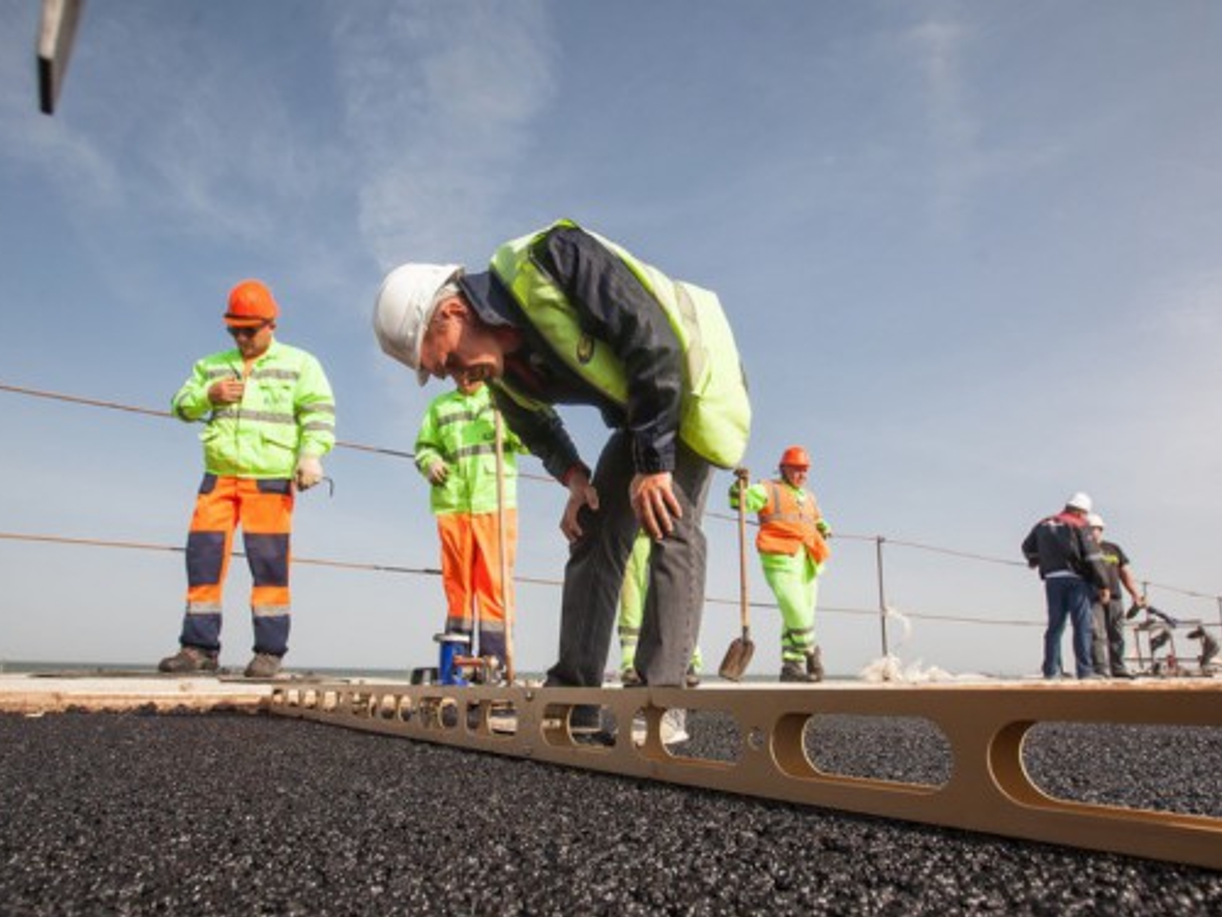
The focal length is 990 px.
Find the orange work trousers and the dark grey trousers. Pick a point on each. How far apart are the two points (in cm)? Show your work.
Orange work trousers: at (257, 548), depth ≈ 454.8 cm
Dark grey trousers: at (609, 575), depth ≈ 273.3 cm
Difference across the image ≈ 161.9 cm
Depth difference = 454.8 - 273.3 = 181.5 cm
Total distance = √(difference across the image² + depth difference²) = √(161.9² + 181.5²) = 243.2 cm
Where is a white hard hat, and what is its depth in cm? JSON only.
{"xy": [409, 309], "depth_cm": 256.2}
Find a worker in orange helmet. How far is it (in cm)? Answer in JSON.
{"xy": [248, 475], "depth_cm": 459.5}
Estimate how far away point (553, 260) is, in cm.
239.4
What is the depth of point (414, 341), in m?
2.572
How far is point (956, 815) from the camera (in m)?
1.552
